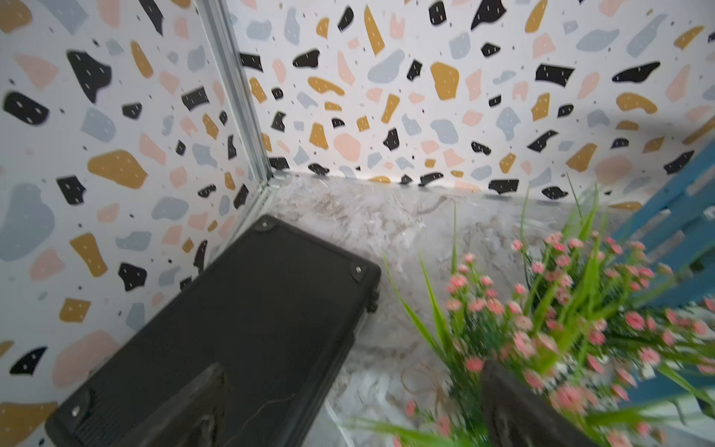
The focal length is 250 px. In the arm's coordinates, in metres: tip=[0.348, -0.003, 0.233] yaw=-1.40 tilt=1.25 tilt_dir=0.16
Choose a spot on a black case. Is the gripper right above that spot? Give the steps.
Black case: pixel (239, 329)
Going straight down, the gripper lands at: (349, 440)
Error right in the image ≈ -0.121 m
Error up in the image ≈ 0.089 m
Image right, in the arm's axes = (cos(yaw), sin(yaw)) = (cos(-1.40), sin(-1.40)) = (0.170, -0.985)
Image up, in the arm's axes = (-sin(yaw), cos(yaw)) = (0.985, 0.170)
Move = error right × image right + error up × image up = -0.121 × (0.170, -0.985) + 0.089 × (0.985, 0.170) = (0.067, 0.134) m
New position = tip + move = (0.348, -0.003) + (0.067, 0.134) = (0.415, 0.131) m
Length of the move = √(0.067² + 0.134²) = 0.150 m
Lined up (within 0.02 m)? 0.150 ≥ 0.02, so no
